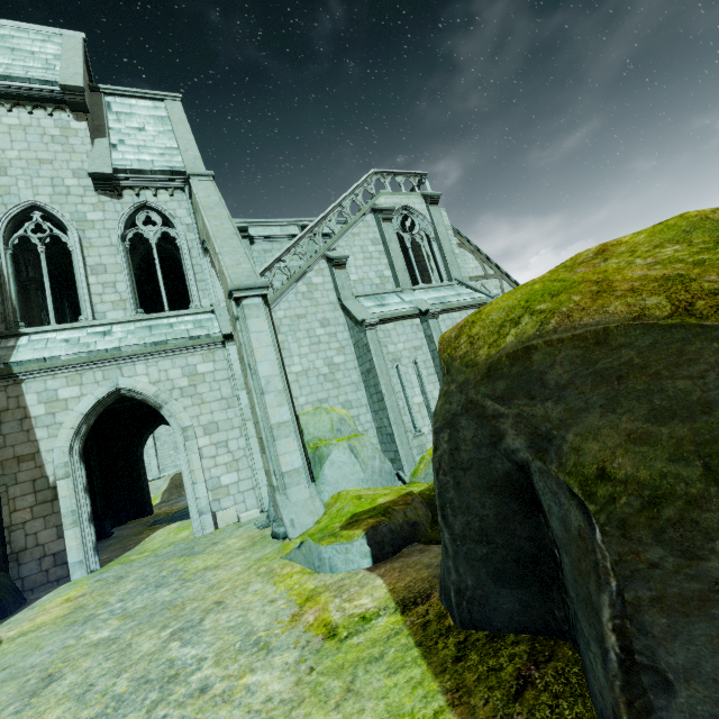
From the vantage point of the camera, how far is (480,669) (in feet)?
9.07

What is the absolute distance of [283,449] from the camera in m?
8.04

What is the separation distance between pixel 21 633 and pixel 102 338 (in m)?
7.40

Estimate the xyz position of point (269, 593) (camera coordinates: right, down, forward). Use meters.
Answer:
(-1.30, 3.37, 5.18)

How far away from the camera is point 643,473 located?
6.83ft

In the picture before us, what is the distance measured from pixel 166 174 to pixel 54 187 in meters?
3.51

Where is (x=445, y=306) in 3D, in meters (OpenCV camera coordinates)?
(3.96, -2.46, 16.58)

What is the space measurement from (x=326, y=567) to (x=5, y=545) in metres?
9.27

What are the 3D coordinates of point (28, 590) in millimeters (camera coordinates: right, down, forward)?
(-8276, 5775, 8992)

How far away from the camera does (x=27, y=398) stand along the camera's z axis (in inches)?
389

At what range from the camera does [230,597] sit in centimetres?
544

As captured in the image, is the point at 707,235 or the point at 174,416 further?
the point at 174,416

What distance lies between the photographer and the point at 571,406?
8.92 ft

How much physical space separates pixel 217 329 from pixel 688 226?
11.7m

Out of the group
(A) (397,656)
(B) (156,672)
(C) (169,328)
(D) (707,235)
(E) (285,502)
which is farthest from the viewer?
(C) (169,328)

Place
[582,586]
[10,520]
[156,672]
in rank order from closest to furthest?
[582,586]
[156,672]
[10,520]

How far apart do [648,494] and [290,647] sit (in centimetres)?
366

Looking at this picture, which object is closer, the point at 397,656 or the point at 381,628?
the point at 397,656

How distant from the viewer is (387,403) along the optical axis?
13.8 metres

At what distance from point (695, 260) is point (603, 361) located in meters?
1.39

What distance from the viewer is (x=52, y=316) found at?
36.9ft

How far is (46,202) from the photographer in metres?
11.9

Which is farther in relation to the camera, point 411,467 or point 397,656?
point 411,467
